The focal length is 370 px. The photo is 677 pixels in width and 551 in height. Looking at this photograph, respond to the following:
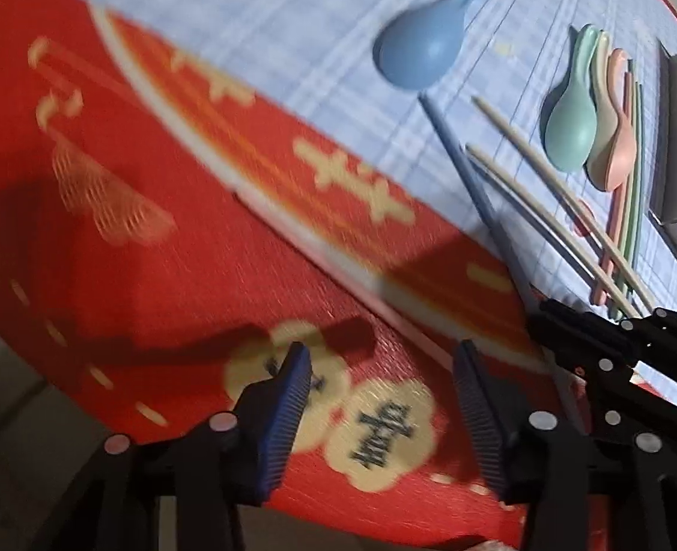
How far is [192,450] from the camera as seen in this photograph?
70 mm

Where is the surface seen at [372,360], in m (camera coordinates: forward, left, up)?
(0.157, -0.014, -0.037)

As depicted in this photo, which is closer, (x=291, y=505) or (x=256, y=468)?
(x=256, y=468)

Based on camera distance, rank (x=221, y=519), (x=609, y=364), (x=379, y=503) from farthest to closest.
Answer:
(x=379, y=503), (x=609, y=364), (x=221, y=519)

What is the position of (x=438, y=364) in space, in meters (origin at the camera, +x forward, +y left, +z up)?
(0.164, -0.046, -0.042)

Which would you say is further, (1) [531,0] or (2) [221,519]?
(1) [531,0]

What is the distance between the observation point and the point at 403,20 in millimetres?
156

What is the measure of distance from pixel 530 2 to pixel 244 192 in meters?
0.254

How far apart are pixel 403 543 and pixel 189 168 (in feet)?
0.689

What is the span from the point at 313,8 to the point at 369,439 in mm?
214

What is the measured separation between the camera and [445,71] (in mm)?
163

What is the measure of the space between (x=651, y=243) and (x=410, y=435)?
0.237 m

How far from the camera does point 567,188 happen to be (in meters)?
0.184

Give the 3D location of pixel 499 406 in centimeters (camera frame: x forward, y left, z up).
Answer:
(7.9, -3.8, -3.2)

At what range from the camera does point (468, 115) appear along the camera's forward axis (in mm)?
174

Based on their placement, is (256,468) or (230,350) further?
(230,350)

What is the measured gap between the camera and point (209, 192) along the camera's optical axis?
5.68 inches

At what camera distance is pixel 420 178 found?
0.166 metres

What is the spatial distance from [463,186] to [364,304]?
0.076 metres

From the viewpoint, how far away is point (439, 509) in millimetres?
162

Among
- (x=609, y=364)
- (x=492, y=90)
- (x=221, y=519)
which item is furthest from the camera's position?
(x=492, y=90)

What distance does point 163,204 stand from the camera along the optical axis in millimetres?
140

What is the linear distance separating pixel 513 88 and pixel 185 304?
8.29 inches
